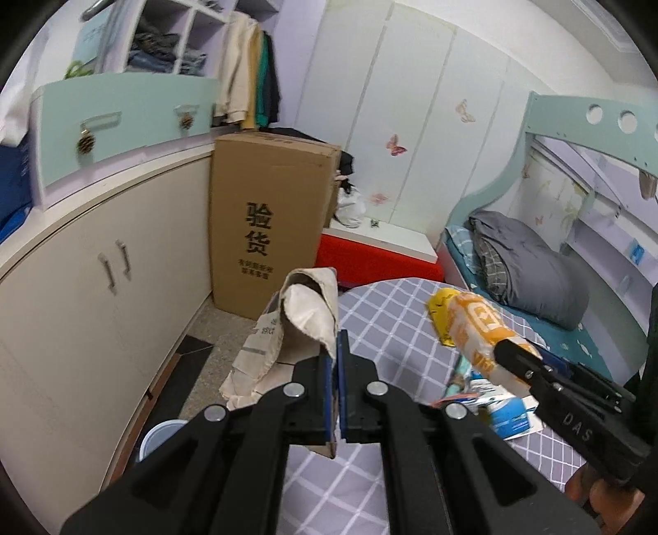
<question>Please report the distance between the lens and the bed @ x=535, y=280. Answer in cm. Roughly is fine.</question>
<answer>95</answer>
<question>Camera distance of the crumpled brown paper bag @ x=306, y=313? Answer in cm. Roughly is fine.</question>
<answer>11</answer>
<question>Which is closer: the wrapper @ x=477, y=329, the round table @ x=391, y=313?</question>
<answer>wrapper</answer>
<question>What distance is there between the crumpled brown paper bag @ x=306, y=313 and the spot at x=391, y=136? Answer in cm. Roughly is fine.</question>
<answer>150</answer>
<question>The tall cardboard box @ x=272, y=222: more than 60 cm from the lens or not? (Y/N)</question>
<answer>Y.</answer>
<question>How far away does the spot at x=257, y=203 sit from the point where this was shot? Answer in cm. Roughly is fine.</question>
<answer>87</answer>
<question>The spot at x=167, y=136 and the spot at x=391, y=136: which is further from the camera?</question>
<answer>spot at x=391, y=136</answer>
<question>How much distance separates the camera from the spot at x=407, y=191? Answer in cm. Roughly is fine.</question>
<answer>148</answer>
